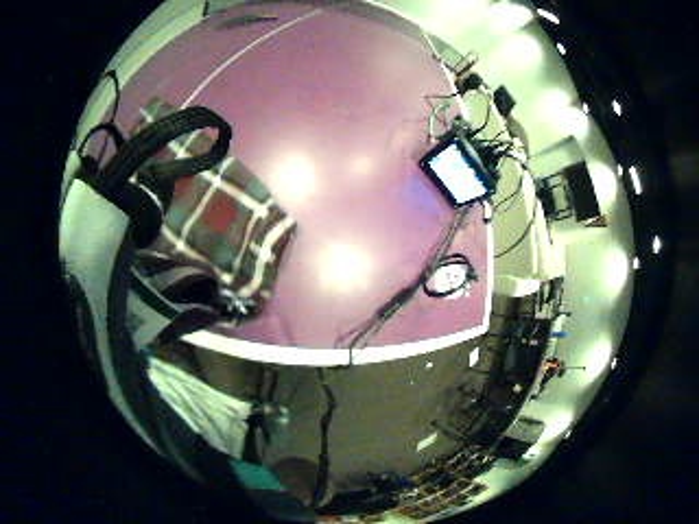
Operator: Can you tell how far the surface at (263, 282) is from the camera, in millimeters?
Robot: ~167 mm
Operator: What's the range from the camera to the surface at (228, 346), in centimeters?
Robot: ~14.1 cm
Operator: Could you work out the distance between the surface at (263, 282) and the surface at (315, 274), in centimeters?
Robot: ~6.0 cm
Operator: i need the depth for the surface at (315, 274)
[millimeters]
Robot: ~193 mm
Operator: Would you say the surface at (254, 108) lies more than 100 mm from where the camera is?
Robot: yes
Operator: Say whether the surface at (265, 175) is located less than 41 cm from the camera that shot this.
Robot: yes
